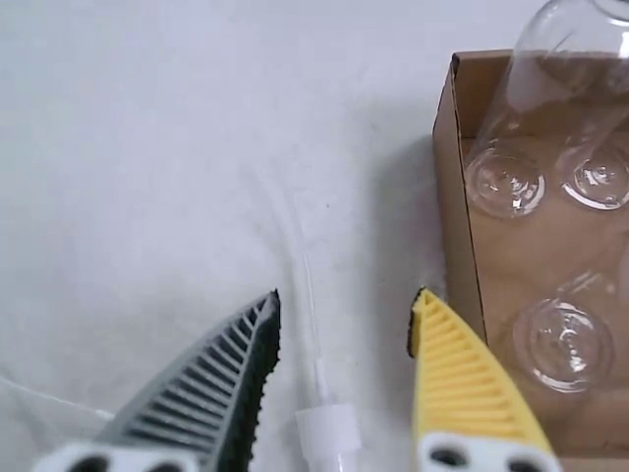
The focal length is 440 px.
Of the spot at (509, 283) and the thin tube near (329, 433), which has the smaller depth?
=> The thin tube near (329, 433).
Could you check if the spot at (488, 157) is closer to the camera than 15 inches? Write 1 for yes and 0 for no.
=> 1
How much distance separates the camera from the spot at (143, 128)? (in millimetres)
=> 259 millimetres.
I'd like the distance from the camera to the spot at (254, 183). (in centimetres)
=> 23.5 centimetres.
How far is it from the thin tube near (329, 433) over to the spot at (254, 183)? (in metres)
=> 0.130 metres.
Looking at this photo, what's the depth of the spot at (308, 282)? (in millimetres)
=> 206 millimetres.
